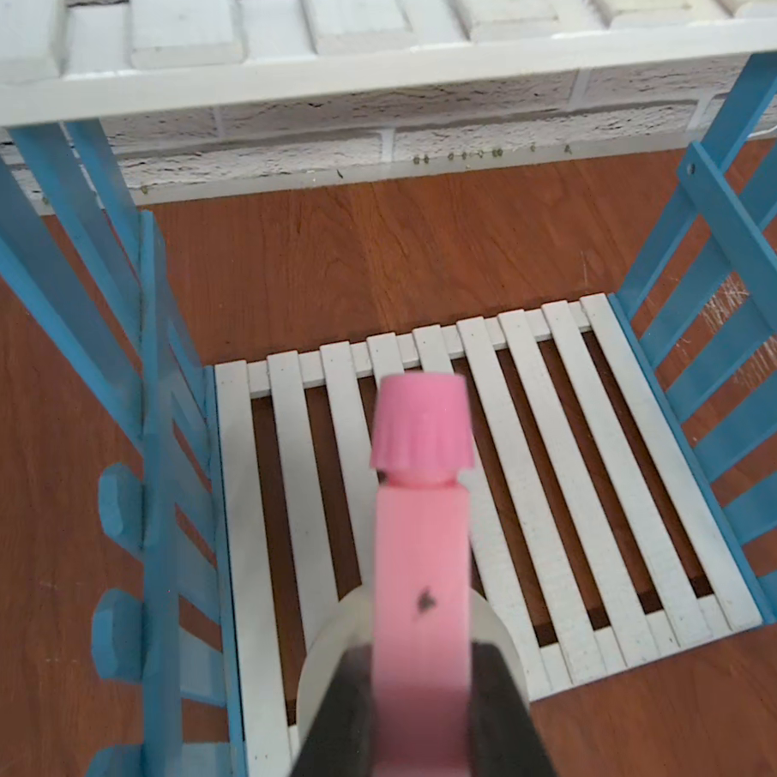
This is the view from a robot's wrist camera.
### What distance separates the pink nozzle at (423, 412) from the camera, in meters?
It's 0.085 m away.

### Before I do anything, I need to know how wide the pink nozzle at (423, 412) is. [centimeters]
Something like 1.4 cm.

